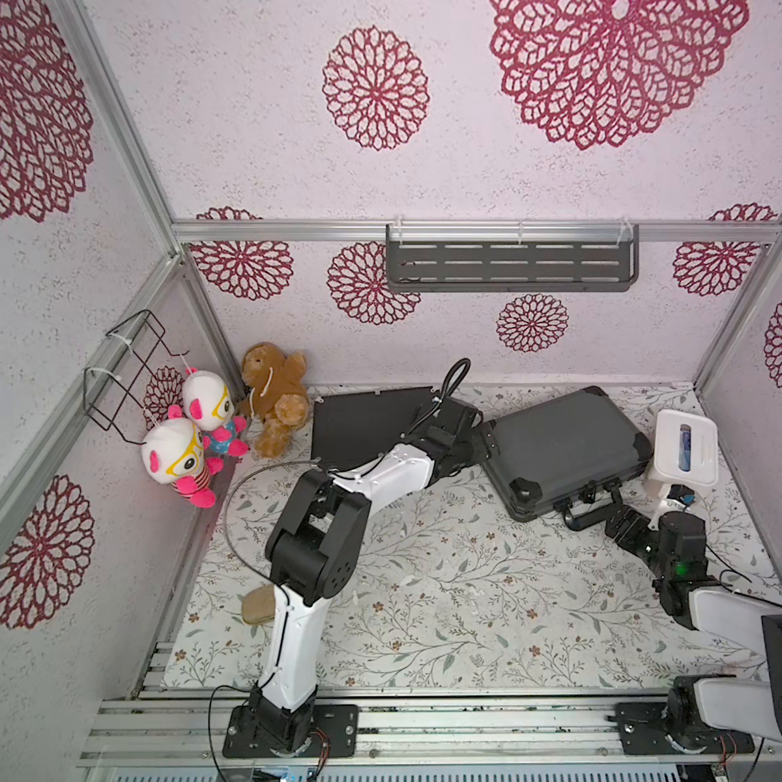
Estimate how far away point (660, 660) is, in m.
0.828
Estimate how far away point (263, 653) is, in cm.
83.4
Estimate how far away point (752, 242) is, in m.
0.987
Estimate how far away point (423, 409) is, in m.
1.121
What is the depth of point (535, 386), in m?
1.257
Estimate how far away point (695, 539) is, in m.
0.698
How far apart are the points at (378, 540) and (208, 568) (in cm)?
32.7
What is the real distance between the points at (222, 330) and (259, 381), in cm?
15.2
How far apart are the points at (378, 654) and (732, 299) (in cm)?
104.9
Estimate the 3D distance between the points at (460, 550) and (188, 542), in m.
0.575
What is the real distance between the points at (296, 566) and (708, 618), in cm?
52.0
